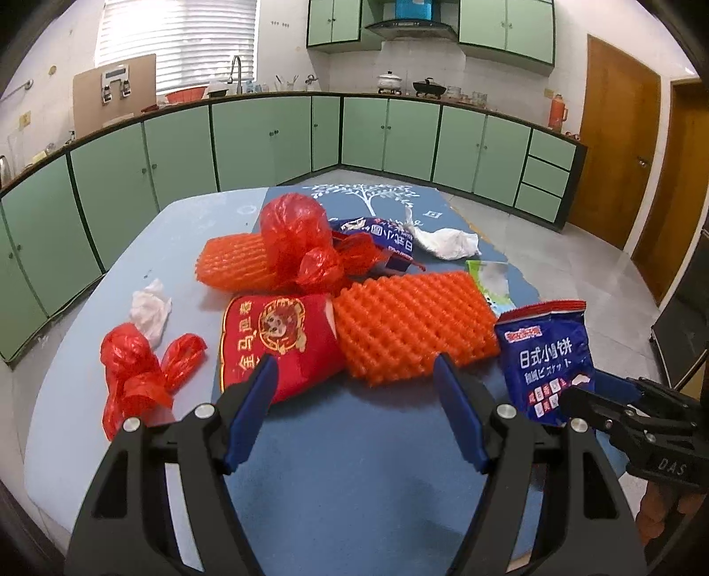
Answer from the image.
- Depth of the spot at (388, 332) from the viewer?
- Around 15.9 cm.
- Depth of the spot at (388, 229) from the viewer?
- Around 25.8 cm.
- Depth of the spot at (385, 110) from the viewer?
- Around 198.4 cm.
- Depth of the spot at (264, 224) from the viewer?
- Around 18.3 cm.
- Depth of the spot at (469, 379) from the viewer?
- Around 9.5 cm.
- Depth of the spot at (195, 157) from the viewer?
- Around 124.2 cm.
